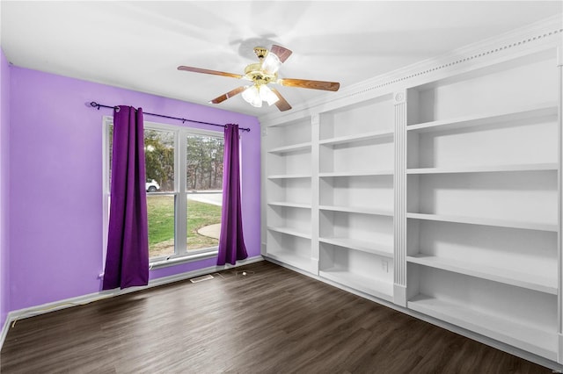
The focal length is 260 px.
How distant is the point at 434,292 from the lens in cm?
276

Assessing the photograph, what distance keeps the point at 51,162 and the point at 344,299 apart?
3.62m

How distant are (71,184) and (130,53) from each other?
162 cm

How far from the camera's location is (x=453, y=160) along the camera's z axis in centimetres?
262

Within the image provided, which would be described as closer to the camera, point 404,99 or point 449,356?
point 449,356

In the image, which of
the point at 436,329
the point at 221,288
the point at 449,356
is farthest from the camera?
the point at 221,288

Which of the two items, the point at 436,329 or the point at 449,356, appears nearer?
the point at 449,356

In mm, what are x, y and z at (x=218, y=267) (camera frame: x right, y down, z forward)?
(-993, 1271, 4070)

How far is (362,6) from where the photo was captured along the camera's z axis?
1.74 meters

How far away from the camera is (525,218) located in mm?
2188

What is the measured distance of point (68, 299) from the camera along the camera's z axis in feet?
9.44

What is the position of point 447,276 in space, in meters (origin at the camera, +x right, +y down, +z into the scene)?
(1.72, 0.93, 2.67)

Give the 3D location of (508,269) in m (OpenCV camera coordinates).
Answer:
(2.01, 0.73, 2.29)

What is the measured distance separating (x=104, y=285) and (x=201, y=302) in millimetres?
1152

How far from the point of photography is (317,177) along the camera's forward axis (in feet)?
12.1

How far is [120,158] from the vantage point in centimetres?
306

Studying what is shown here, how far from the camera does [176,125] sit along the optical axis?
3695 millimetres

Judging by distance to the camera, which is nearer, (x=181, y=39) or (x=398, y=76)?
(x=181, y=39)

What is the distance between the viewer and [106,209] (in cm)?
313

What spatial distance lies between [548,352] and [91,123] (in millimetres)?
4747

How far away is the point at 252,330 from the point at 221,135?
9.40 feet

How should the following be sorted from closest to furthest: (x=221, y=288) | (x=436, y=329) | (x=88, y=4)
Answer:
(x=88, y=4) → (x=436, y=329) → (x=221, y=288)

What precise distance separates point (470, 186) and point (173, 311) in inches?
130
